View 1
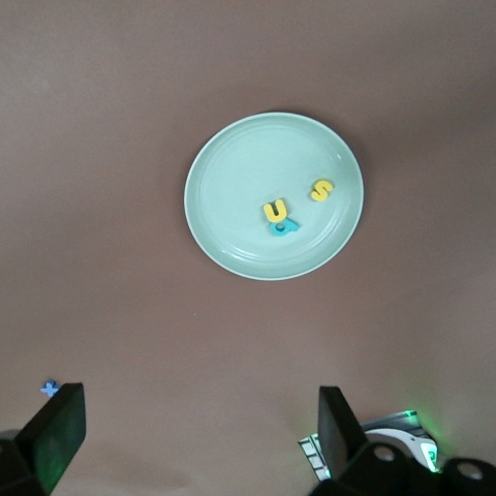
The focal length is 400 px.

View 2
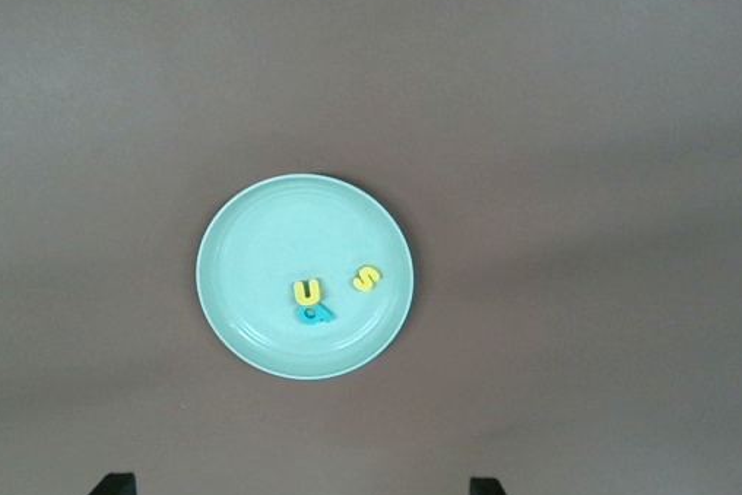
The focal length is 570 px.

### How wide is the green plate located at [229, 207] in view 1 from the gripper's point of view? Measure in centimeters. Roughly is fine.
20 centimeters

